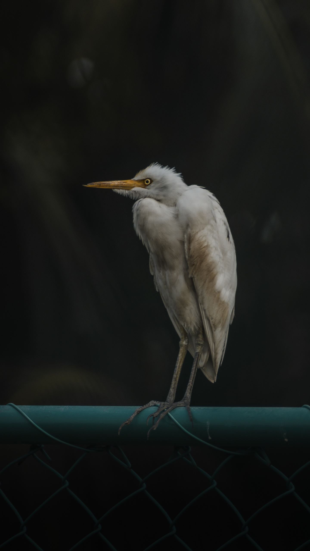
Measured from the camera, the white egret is 57 cm away.
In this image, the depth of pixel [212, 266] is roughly 56 cm.
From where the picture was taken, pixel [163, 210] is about 56 cm away.
